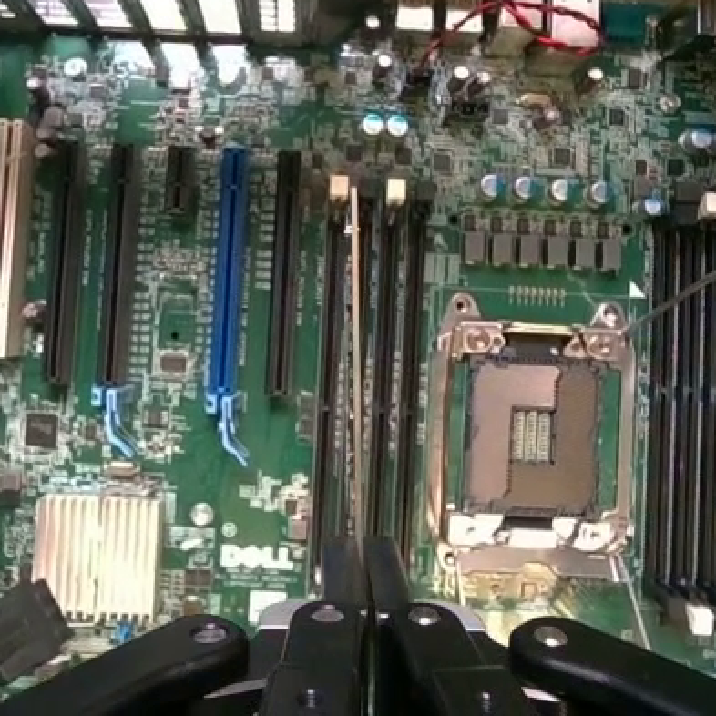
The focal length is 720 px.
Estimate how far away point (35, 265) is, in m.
0.269
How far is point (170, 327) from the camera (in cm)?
26.9
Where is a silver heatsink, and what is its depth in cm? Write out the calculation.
Pixel: (95, 554)
Edges: (95, 620), (101, 493)
Size in the image = sqrt((101 - 95)**2 + (620 - 493)**2) = 127 px
Real size ~ 4.6 cm
Distance = focal length * real size / size in the image = 720 * 4.6 / 127 = 26.1 cm
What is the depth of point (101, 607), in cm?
25.7
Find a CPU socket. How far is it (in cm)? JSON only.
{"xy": [532, 425], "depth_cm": 26.7}
